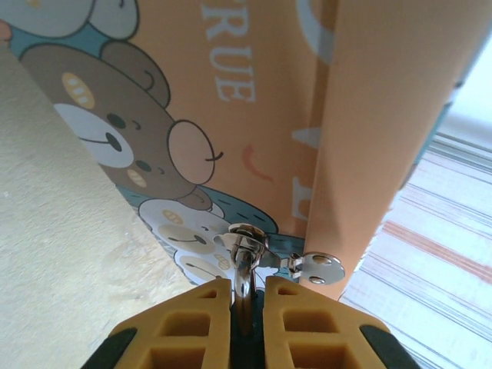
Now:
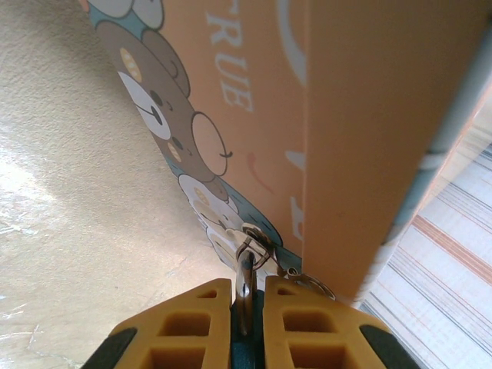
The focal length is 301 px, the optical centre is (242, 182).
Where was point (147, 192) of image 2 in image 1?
[34, 272]
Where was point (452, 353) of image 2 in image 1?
[390, 309]
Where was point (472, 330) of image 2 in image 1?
[400, 284]
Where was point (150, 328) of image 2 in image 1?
on the gripper
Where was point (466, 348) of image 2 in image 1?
[399, 301]
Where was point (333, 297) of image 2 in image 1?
moved
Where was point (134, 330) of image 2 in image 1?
on the gripper
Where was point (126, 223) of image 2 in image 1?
[15, 314]
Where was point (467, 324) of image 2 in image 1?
[395, 280]
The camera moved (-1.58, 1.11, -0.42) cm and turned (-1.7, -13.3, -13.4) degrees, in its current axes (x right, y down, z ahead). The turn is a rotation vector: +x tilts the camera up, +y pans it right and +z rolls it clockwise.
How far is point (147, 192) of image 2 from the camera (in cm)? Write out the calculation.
In image 1: (34, 272)
Lens distortion: small
With the camera's turn undone = (34, 272) rotated by (1.7, 13.3, 13.4) degrees = (113, 216)
Disparity in x = 113 − 147 = -34 px
Pixels from centre = 113 − 242 = -129 px
Depth = (focal length × move right − pixels from centre × move ahead) ÷ disparity = (301 × (-1.58) − (-129) × (-0.42)) ÷ (-34) = (-475.58 − 54.18) ÷ (-34) = -529.76 ÷ (-34) = 15.6 cm
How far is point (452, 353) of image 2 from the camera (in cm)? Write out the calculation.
In image 1: (390, 309)
Lens distortion: small
With the camera's turn undone = (390, 309) rotated by (1.7, 13.3, 13.4) degrees = (446, 360)
Disparity in y = 360 − 353 = 7 px, too small to triangulate
Estimated depth ≈ 57.9 cm
